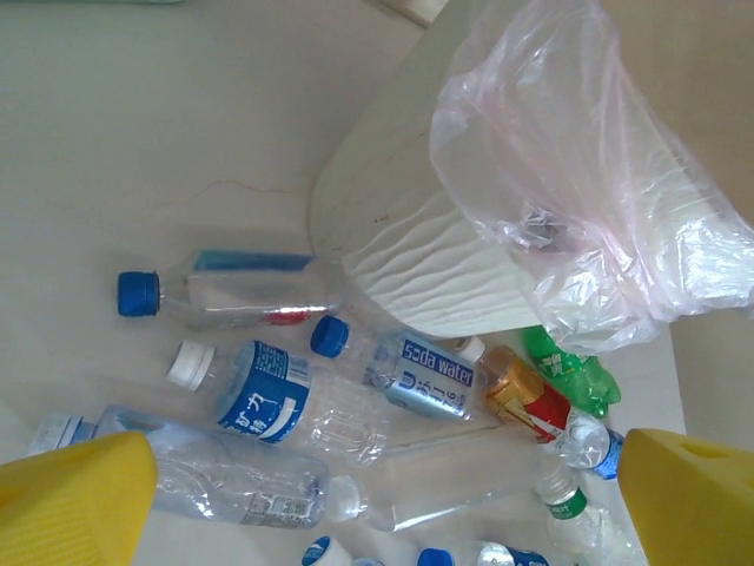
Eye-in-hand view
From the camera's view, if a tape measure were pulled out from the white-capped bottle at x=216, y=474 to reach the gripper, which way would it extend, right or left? right
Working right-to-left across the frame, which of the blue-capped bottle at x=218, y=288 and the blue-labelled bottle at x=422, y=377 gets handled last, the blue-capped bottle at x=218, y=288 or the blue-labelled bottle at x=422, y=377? the blue-capped bottle
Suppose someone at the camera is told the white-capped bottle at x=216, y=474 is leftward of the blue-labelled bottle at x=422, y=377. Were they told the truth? yes
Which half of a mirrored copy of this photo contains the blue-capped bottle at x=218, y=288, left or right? right
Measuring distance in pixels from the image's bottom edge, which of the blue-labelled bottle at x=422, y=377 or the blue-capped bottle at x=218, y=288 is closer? the blue-labelled bottle
